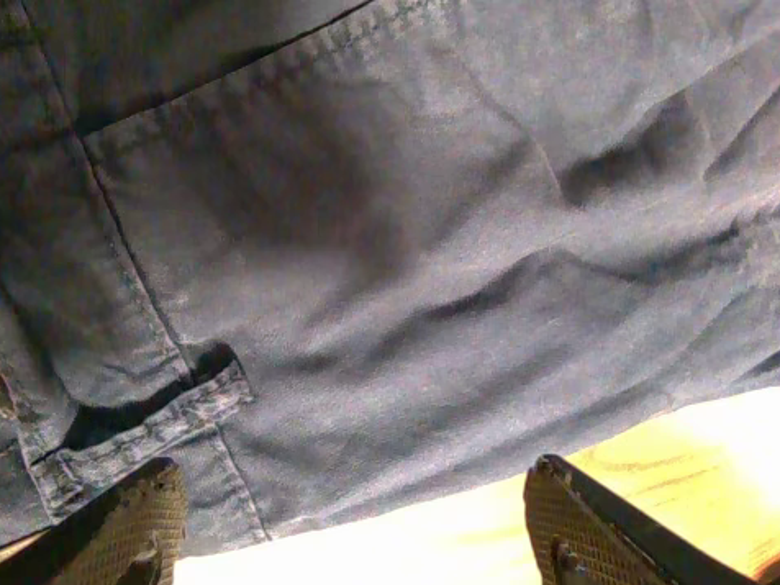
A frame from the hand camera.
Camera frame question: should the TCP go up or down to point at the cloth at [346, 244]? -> Up.
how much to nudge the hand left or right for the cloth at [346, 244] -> Left by 2 mm.
